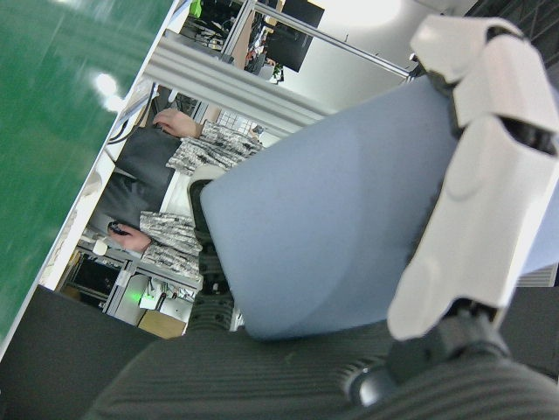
Which one is less deep in the scene, point (x=172, y=371) or point (x=357, y=322)?
Answer: Point (x=172, y=371) is closer to the camera.
Estimate the distance between the camera and point (x=542, y=159).
Answer: 64 mm.
depth of point (x=358, y=355)
Answer: It's about 89 mm away.
distance from point (x=256, y=284) to point (x=358, y=355)?
Answer: My estimate is 30 mm.
Is point (x=256, y=284) less than 78 mm from the camera? True or false?
Answer: False
